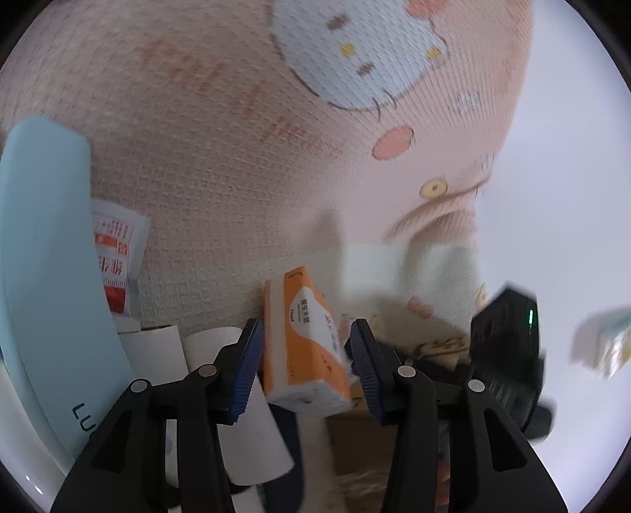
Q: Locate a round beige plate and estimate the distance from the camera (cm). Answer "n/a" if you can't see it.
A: n/a
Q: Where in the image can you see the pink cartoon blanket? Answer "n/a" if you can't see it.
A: <221, 166>
